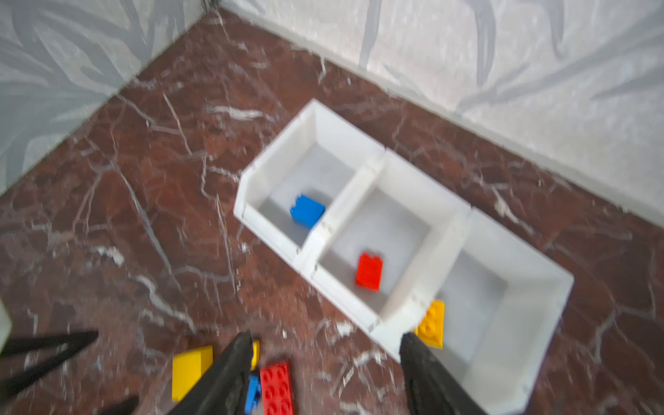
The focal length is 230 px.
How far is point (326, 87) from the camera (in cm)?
43.6
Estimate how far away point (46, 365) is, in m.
0.209
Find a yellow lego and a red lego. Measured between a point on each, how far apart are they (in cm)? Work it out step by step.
Yellow lego: at (192, 362), depth ≈ 26.7 cm
Red lego: at (275, 379), depth ≈ 27.2 cm
Difference across the image ≈ 9.6 cm
Depth difference = 27.2 - 26.7 = 0.5 cm
Distance = √(difference across the image² + depth difference²) = √(9.6² + 0.5²) = 9.6 cm
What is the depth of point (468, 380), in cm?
27.8
